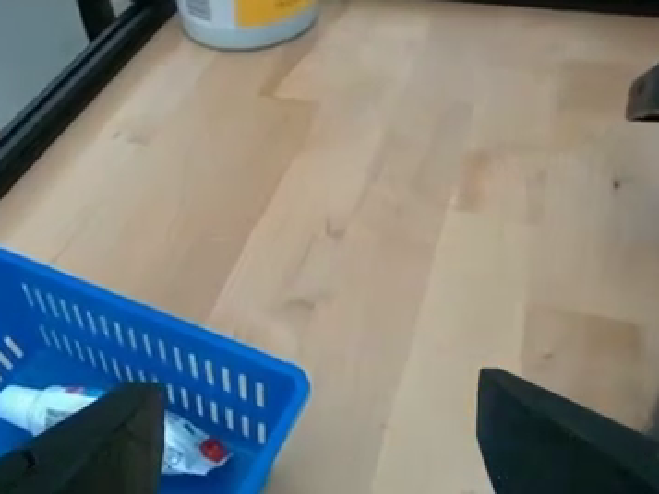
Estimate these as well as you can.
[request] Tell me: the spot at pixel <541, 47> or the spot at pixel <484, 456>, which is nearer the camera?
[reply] spot at pixel <484, 456>
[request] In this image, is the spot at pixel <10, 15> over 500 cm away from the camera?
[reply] No.
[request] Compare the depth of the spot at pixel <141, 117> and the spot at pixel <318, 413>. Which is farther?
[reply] spot at pixel <141, 117>
